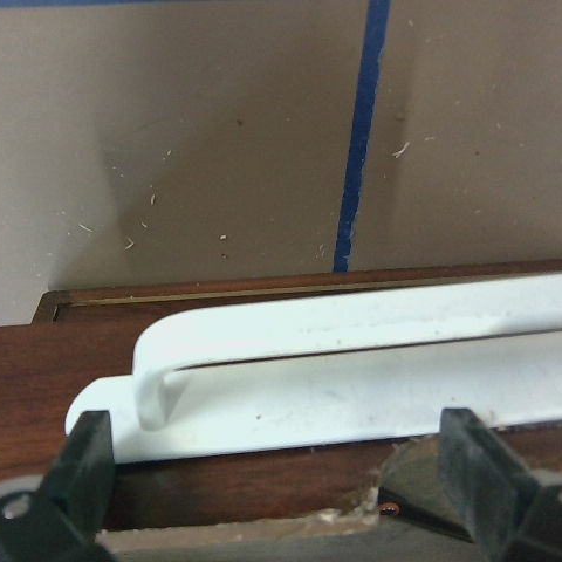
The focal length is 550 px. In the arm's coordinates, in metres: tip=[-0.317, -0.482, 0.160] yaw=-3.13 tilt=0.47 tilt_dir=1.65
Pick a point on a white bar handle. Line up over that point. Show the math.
White bar handle: pixel (482, 309)
Spot straight below the gripper: (251, 160)
Gap right in the image ≈ 0.061 m
Gap up in the image ≈ 0.021 m, after correcting for the viewing angle (in raw pixels, the point is below the landing spot)
Image right, in the arm's axes = (cos(yaw), sin(yaw)) = (cos(-3.13), sin(-3.13)) = (-1.000, -0.012)
Image up, in the arm's axes = (-sin(yaw), cos(yaw)) = (0.012, -1.000)
Move = gap right * image right + gap up * image up = 0.061 * (-1.000, -0.012) + 0.021 * (0.012, -1.000) = (-0.061, -0.022) m
Goal = tip + move = (-0.317, -0.482) + (-0.061, -0.022) = (-0.378, -0.504) m
Distance to move = sqrt((-0.061)^2 + (-0.022)^2) = 0.065 m
Lined up before moving (within 0.02 m)? 0.065 >= 0.02, so no
